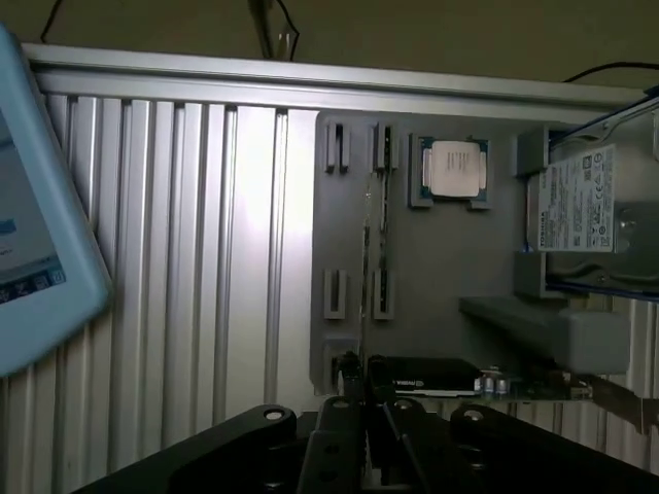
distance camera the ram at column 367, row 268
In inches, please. About 12.3 in.
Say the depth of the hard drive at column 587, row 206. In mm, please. About 247 mm.
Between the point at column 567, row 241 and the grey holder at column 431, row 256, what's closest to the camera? The point at column 567, row 241, it seems.
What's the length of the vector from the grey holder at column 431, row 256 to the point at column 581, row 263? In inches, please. ~4.0 in
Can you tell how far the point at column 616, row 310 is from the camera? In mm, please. Depth: 338 mm.
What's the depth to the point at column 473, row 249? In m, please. 0.321 m or so.
